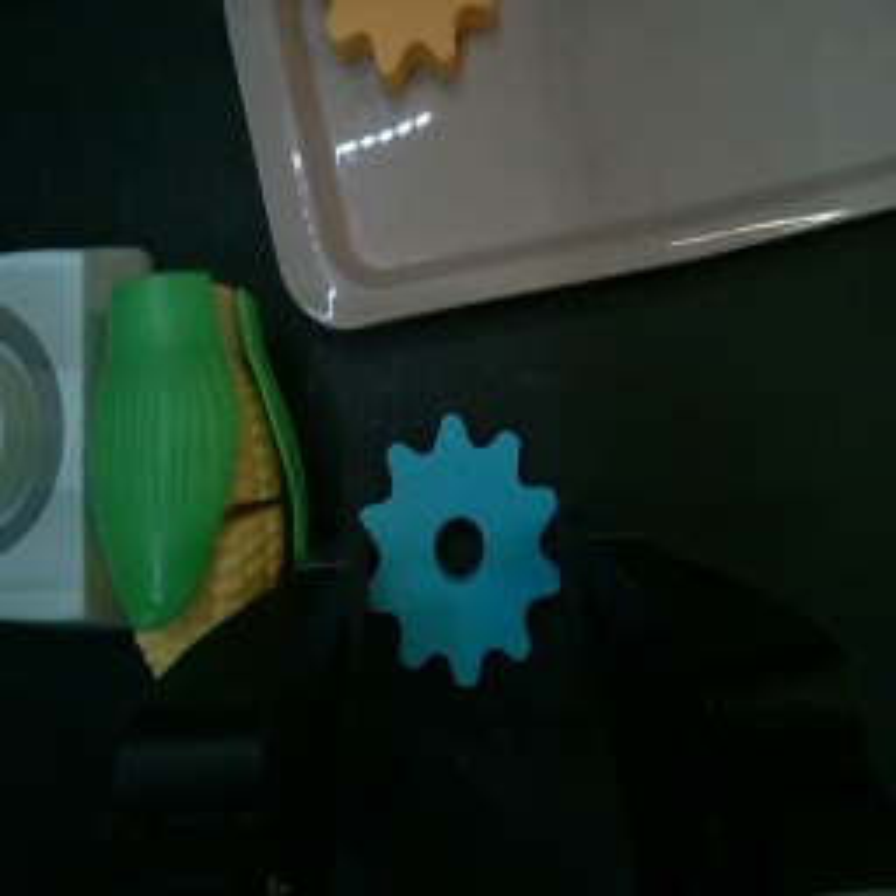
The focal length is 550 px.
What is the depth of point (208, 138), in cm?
14.5
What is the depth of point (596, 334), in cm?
14.7
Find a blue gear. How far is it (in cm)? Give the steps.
Location: (456, 617)
Endpoints: (384, 554), (538, 547)
Span in pixels = √((538 − 384)² + (554 − 547)²) = 154 px
Actual span ≈ 3.9 cm
Distance from the camera = focal length × actual span / span in pixels = 550 × 3.9 / 154 = 13.9 cm
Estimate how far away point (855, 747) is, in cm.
7.2
